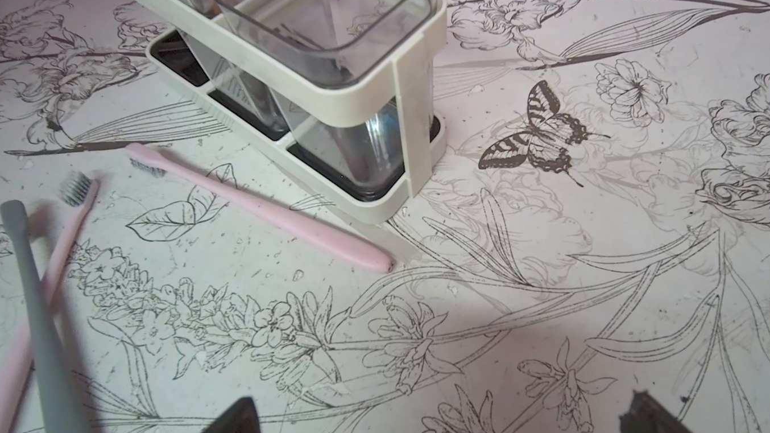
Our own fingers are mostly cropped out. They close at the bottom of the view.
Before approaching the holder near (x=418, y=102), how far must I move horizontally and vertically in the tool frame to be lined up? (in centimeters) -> 1.2 centimeters to the left, then 4.5 centimeters up
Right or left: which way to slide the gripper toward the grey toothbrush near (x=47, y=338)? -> left
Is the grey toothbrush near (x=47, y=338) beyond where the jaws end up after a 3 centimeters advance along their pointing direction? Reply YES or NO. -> YES
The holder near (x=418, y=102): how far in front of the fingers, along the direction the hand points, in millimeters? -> 124 millimeters
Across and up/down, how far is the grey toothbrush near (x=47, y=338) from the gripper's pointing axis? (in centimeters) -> 19.4 centimeters to the left, then 5.2 centimeters down
